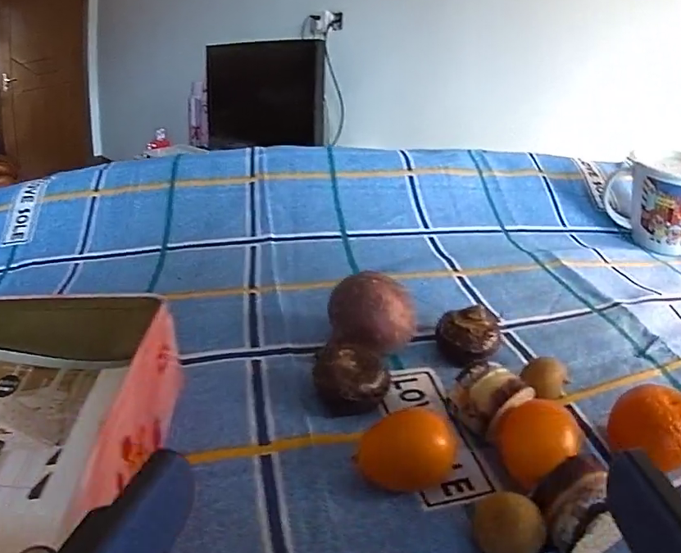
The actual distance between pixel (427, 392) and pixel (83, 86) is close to 455.2 centimeters.
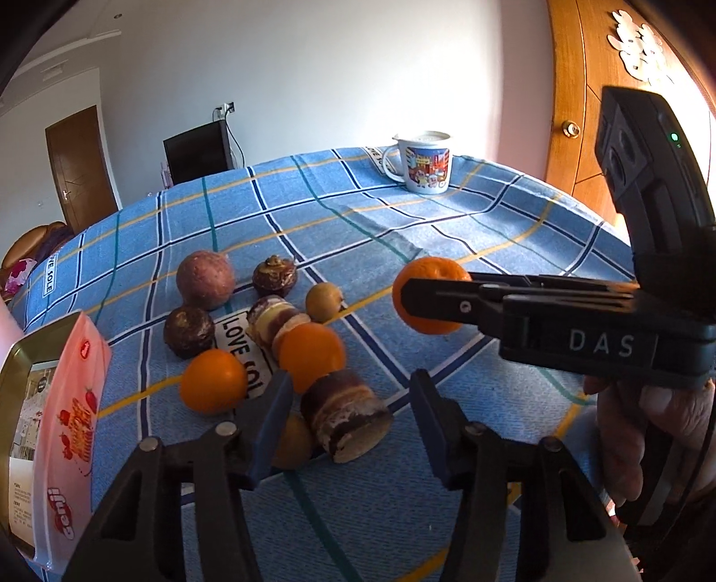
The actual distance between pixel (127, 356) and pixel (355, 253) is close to 22.3 centimeters.
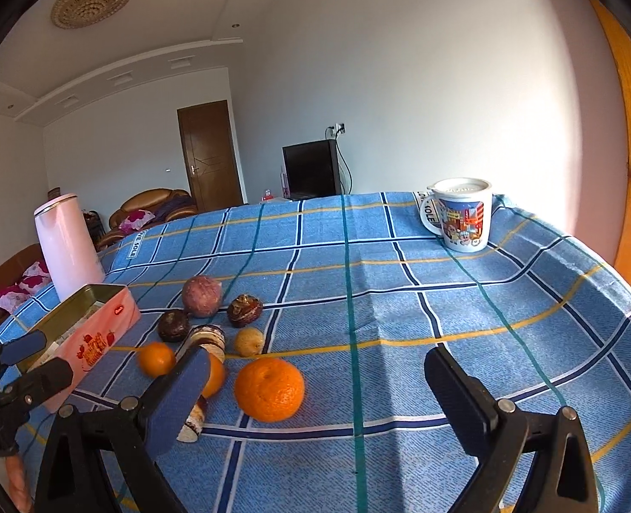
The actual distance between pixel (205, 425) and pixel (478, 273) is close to 33.6 centimeters.
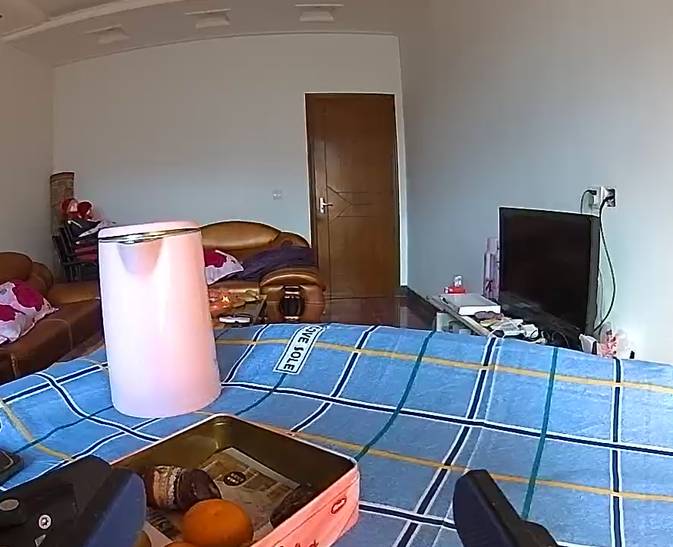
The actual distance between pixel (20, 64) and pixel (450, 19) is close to 370.7 centimeters.
